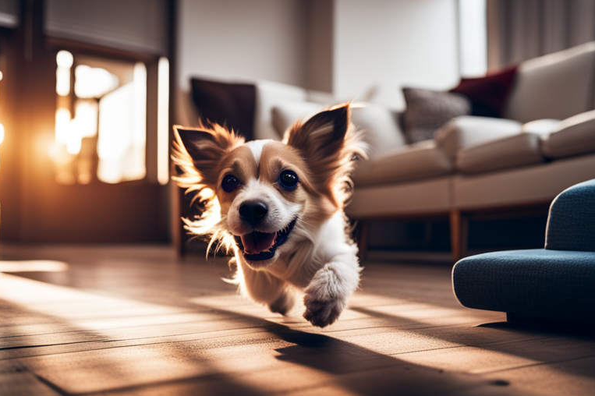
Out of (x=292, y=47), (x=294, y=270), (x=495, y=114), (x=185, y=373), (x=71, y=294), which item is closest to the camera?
(x=185, y=373)

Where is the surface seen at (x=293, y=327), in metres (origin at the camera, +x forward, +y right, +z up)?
(1.15, -0.01, -0.30)

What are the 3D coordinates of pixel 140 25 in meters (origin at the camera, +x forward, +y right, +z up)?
(5.64, -1.78, 1.96)

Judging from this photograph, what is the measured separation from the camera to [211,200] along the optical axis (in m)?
1.41

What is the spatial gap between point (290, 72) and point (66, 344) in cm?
574

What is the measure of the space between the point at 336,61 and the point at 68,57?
9.80ft

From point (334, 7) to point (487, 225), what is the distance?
3.46m

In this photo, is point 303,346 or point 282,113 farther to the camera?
point 282,113

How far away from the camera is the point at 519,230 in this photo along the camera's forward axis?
3325 mm

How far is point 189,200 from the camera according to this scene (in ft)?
10.5

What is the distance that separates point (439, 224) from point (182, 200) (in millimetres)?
1983

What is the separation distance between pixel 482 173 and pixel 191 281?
158cm

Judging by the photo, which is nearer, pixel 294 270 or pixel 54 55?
pixel 294 270

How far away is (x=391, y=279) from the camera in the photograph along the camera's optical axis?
2.15 meters

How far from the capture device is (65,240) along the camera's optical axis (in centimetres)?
562

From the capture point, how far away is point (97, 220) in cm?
580

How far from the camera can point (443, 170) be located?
2.78m

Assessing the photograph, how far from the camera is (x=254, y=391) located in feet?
2.10

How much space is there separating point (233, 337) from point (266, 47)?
18.6ft

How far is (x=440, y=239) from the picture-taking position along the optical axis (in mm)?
3916

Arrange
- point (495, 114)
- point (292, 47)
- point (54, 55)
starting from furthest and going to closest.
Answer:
point (292, 47), point (54, 55), point (495, 114)

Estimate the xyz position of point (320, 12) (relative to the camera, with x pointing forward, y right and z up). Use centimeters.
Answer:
(615, 28, 230)

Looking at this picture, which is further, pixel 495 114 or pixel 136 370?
pixel 495 114
